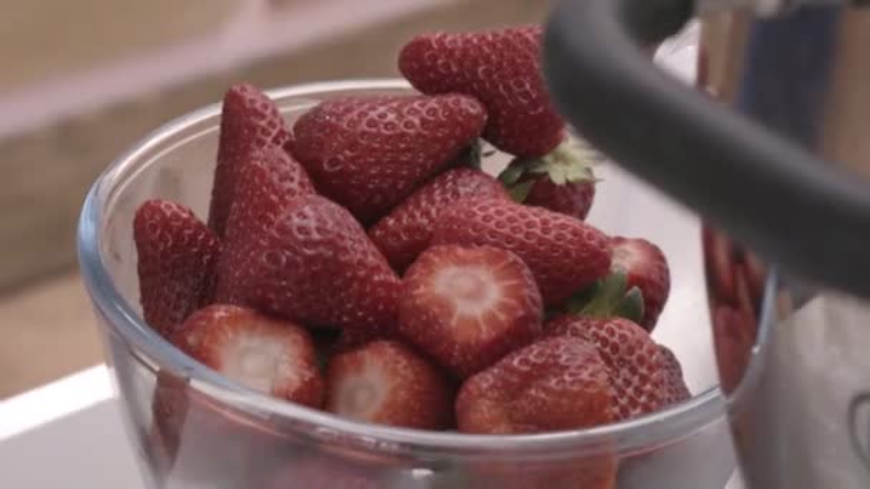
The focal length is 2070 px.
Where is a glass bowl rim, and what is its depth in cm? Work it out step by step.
Location: (306, 416)
Edge pixels: (83, 222), (690, 433)
Apparent span = √((690 − 83)² + (433 − 222)²) = 643 px
Physical span ≈ 15.2 cm
Distance from the camera = focal length × physical span ÷ apparent span = 2070 × 15.2 ÷ 643 = 48.9 cm
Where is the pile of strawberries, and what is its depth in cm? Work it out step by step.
Location: (417, 255)
Edge pixels: (138, 212), (666, 298)
Apparent span = √((666 − 138)² + (298 − 212)²) = 535 px
Physical span ≈ 13.9 cm
Distance from the camera = focal length × physical span ÷ apparent span = 2070 × 13.9 ÷ 535 = 53.8 cm
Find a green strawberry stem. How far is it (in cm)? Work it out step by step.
Location: (551, 166)
Edge pixels: (501, 182), (595, 155)
Apparent span = √((595 − 501)² + (182 − 155)²) = 98 px
Physical span ≈ 2.8 cm
Distance from the camera = focal length × physical span ÷ apparent span = 2070 × 2.8 ÷ 98 = 59.1 cm
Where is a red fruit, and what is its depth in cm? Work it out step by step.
Location: (384, 146)
Edge pixels: (302, 163), (485, 120)
Apparent span = √((485 − 302)² + (163 − 120)²) = 188 px
Physical span ≈ 5.1 cm
Distance from the camera = focal length × physical span ÷ apparent span = 2070 × 5.1 ÷ 188 = 56.2 cm
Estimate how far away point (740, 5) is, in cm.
38.3
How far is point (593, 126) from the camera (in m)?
0.362
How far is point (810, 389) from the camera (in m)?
0.406
